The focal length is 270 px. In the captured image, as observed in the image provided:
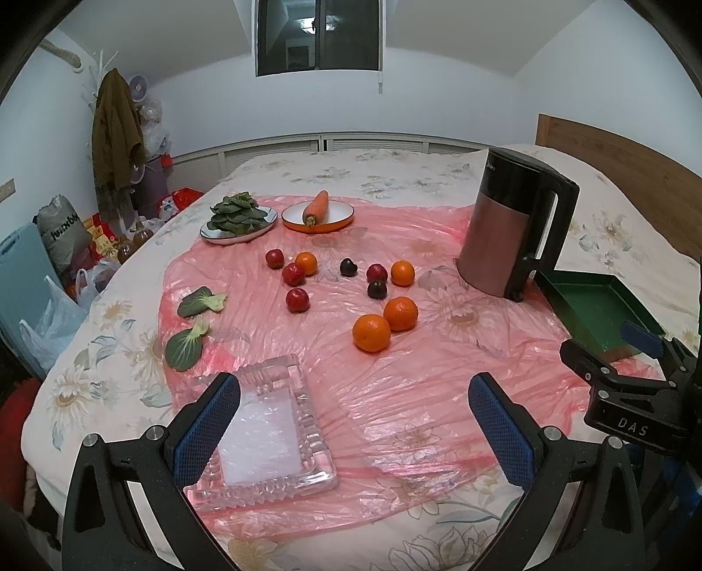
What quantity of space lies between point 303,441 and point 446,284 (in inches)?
12.71

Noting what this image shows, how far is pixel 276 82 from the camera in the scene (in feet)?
4.784

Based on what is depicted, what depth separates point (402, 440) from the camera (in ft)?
0.703

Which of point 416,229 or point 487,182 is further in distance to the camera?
point 416,229

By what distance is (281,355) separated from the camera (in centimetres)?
30.7

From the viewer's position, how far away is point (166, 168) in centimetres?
168.4

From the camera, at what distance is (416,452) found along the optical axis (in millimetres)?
203

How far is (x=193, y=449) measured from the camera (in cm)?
6.6

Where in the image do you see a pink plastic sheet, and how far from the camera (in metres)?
(395, 374), 0.279 metres

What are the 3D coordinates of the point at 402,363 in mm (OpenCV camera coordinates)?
(56, 74, 290)

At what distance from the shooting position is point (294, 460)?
0.210 m

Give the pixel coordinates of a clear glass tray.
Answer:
(263,422)

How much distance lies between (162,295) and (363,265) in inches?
13.86

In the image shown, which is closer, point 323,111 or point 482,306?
point 482,306

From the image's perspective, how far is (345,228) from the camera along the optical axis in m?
0.587

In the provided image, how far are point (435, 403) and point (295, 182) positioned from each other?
0.858 meters

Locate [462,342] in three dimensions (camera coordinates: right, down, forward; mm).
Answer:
(138, 58, 314)

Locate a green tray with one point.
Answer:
[597, 308]

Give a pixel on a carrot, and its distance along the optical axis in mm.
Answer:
(318, 213), 558 mm

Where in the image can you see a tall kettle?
(513, 229)

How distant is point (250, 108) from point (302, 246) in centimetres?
180.9

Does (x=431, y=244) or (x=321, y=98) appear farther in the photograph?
(x=321, y=98)
